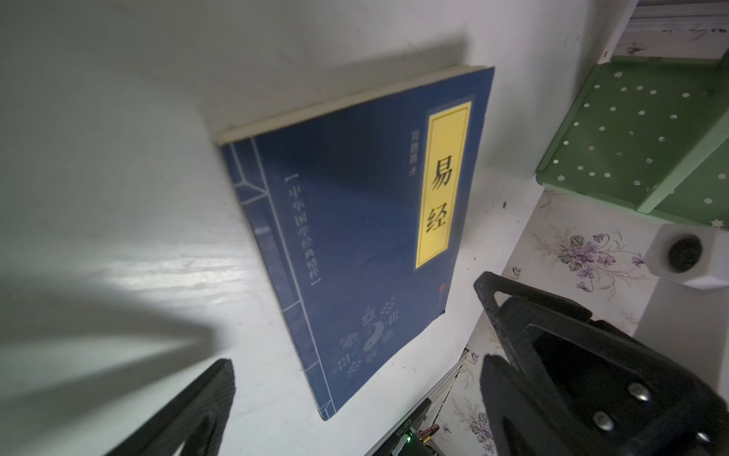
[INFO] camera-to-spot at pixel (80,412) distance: 0.08 m
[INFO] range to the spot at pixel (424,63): 0.11 m
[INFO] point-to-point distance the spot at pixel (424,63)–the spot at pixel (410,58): 0.01 m
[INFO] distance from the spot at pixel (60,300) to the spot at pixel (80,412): 0.04 m
